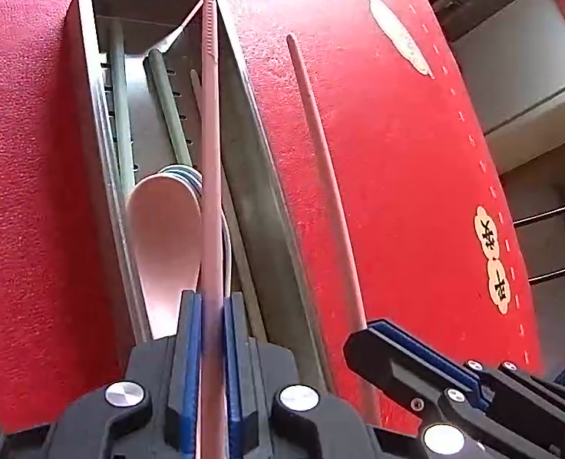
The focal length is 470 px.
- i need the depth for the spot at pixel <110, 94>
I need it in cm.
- 23.8 cm
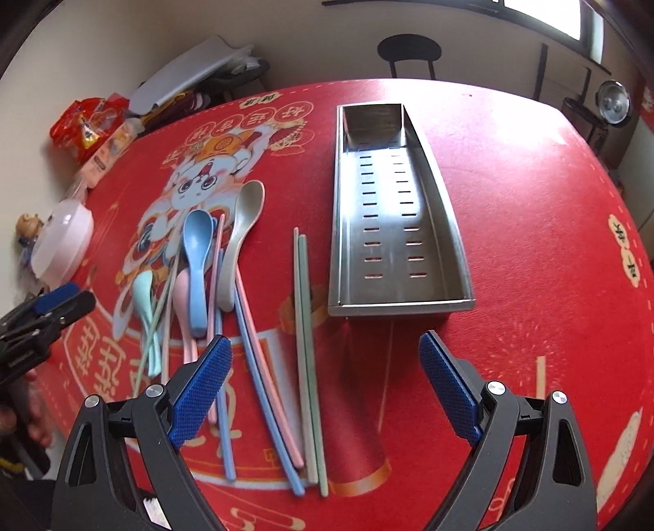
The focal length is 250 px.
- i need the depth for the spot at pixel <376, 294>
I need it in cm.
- 19.8 cm
